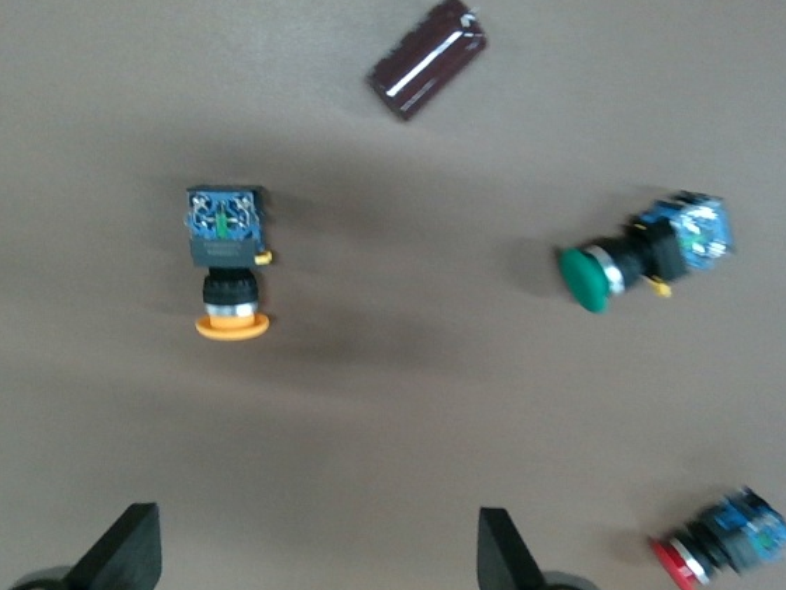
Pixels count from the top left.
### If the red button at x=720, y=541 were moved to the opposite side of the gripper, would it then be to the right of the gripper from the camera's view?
no

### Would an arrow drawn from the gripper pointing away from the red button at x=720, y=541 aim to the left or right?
left

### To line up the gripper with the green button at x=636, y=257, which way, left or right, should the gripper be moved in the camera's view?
right

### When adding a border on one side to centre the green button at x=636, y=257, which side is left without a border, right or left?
left

